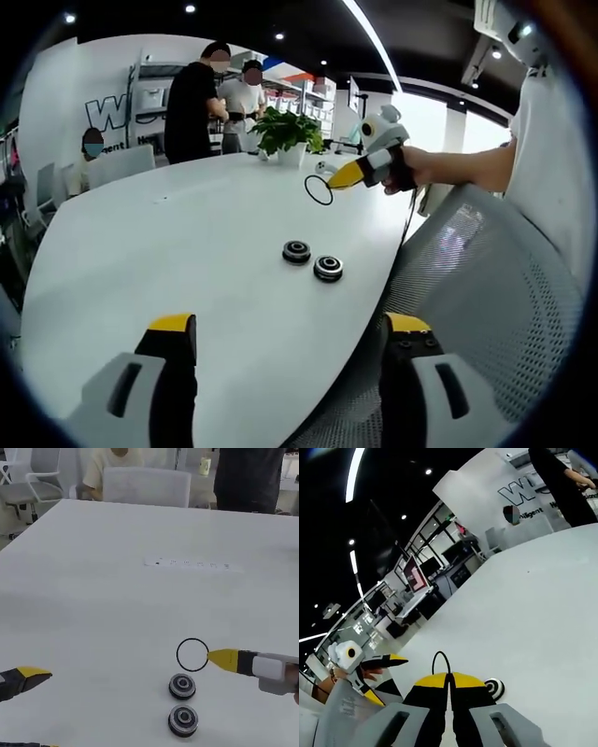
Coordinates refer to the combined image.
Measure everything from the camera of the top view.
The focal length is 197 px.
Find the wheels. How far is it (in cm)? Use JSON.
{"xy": [296, 253], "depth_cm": 29.2}
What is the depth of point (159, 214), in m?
0.40
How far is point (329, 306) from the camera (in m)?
0.23
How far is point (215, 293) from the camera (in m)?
0.23
